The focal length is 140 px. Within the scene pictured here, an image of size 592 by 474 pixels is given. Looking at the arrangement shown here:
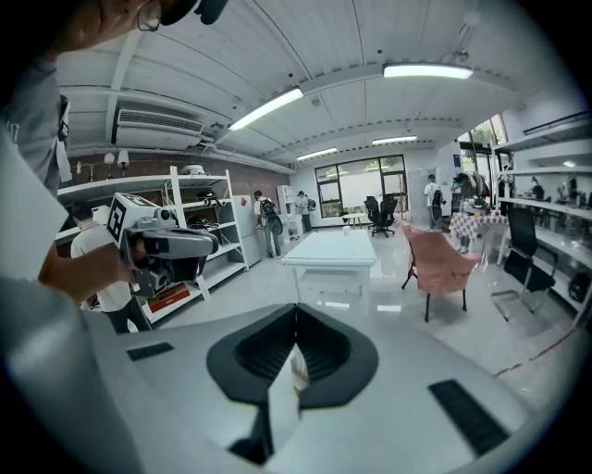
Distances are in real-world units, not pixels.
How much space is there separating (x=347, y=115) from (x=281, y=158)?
242.9 centimetres

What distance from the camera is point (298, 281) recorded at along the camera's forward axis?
100.3cm

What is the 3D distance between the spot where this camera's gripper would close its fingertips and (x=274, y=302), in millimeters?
1721

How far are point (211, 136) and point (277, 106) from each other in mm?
1640

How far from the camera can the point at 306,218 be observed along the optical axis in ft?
16.709

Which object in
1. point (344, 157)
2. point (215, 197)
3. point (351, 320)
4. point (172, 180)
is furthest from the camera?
point (344, 157)

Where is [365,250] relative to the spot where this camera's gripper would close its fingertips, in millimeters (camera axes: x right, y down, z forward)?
(458, 53, 744)

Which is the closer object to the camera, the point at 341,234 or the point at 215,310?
the point at 341,234

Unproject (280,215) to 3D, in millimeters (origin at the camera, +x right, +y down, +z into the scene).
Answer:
(-534, -629, 4541)

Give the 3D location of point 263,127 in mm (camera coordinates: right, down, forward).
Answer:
(-675, -2142, 2339)

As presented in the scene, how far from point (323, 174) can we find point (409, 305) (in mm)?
4958

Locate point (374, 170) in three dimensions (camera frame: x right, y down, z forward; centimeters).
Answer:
(274.3, -225.2, 431.0)

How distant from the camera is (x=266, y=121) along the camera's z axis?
85.65 inches

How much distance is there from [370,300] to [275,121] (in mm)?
3265

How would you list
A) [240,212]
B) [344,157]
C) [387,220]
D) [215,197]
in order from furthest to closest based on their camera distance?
1. [344,157]
2. [387,220]
3. [240,212]
4. [215,197]

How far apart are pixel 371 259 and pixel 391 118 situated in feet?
11.448

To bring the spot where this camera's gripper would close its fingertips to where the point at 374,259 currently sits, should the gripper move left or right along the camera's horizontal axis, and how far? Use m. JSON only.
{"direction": "right", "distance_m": 0.440}

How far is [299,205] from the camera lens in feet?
16.203

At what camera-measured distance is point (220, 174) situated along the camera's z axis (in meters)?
2.759

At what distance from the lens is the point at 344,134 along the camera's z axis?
2822 mm

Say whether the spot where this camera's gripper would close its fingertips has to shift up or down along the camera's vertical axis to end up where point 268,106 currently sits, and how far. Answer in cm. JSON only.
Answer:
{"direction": "up", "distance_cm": 164.7}

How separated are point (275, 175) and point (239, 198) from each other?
2.578 metres

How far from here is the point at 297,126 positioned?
8.292 ft

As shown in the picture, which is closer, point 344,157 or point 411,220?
point 411,220

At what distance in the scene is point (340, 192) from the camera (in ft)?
16.345

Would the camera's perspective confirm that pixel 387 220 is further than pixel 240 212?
Yes

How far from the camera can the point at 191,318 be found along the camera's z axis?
4.446 ft
